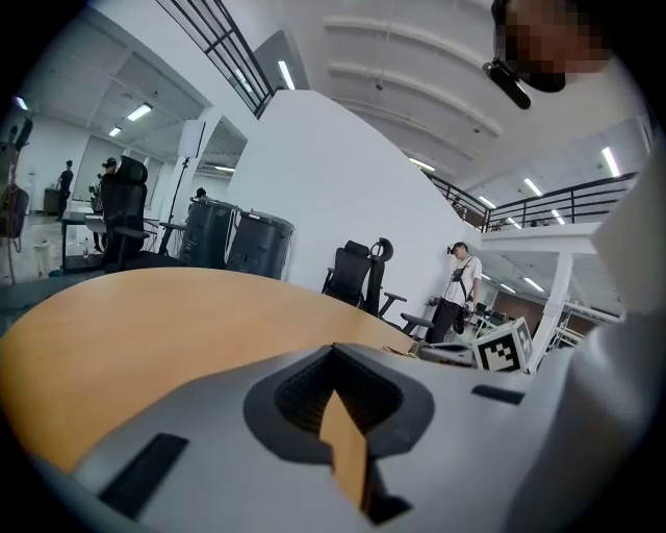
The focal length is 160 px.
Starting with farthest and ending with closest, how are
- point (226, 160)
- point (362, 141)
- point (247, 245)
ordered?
point (226, 160)
point (362, 141)
point (247, 245)

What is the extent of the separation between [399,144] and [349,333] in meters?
8.55

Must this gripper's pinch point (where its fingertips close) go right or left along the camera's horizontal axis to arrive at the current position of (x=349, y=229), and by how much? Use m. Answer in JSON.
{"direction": "right", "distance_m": 0.227}

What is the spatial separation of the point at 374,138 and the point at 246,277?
2805 mm

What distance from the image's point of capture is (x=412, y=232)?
2215 mm

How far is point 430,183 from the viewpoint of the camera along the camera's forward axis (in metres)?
2.13

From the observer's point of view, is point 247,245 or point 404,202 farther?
point 404,202

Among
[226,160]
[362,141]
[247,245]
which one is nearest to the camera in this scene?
[247,245]

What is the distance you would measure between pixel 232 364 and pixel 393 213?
8.066ft

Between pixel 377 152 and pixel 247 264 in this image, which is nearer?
pixel 247 264

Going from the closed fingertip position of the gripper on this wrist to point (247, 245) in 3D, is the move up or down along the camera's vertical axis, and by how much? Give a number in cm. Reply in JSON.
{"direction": "up", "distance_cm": 29.0}

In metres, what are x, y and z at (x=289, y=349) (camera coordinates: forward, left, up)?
(0.300, 0.090, -0.171)

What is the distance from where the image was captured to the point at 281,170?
2206 mm

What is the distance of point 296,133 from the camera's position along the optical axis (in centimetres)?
213.7

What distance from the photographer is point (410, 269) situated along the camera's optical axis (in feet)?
7.43

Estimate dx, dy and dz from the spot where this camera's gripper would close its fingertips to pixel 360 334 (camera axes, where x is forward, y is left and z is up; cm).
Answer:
(36.3, -8.0, -16.2)

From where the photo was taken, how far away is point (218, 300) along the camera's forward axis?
0.35 metres

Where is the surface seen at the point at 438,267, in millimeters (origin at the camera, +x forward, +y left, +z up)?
(2246, -1690, 0)

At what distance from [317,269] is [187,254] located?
179.3cm

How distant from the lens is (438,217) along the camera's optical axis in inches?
85.62

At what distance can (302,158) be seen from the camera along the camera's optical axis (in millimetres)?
2175

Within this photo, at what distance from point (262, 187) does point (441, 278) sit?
10.616 feet

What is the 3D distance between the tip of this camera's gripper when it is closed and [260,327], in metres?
0.29

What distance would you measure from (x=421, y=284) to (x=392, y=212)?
1.21 metres

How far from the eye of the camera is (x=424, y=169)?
6.38 m

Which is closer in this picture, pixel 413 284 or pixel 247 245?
pixel 247 245

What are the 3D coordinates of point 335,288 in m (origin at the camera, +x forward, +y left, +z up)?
(2.089, -0.035, -0.294)
